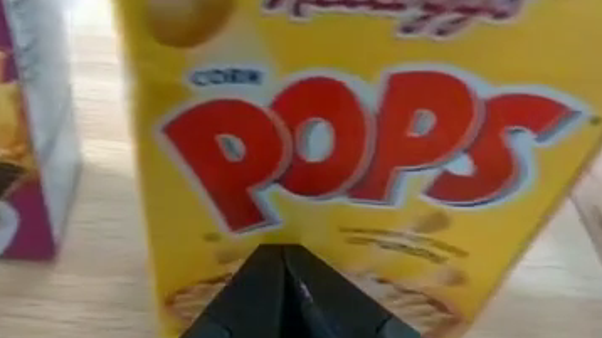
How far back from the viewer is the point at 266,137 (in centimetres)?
9.2

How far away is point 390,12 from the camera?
0.261 feet

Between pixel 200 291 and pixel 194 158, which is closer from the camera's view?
pixel 194 158

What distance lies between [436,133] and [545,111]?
0.057 feet

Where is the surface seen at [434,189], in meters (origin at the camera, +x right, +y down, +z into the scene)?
(0.024, 0.004, 0.102)

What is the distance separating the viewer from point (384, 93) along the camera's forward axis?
0.09 meters

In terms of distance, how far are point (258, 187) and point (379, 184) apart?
0.02 meters

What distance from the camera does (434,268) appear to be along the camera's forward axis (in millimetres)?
117

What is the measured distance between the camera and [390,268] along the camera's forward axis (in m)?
0.12

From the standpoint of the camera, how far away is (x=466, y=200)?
0.10 metres

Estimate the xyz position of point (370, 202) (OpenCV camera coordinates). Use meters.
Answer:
(0.013, 0.006, 0.104)

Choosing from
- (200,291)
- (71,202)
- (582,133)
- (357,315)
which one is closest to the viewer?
(357,315)

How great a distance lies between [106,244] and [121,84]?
77 mm

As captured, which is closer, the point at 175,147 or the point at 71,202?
the point at 175,147

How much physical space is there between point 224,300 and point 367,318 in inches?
0.79

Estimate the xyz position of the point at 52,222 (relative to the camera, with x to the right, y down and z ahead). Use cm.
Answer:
(-6.8, 1.5, 14.1)

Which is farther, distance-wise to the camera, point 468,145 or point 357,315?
point 468,145

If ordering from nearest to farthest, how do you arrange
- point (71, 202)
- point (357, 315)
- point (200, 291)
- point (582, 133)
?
1. point (357, 315)
2. point (582, 133)
3. point (200, 291)
4. point (71, 202)

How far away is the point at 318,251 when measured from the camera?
111 millimetres

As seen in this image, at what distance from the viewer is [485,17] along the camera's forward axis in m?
0.08

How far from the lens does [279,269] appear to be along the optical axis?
9.1 cm

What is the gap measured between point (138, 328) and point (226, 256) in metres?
0.05
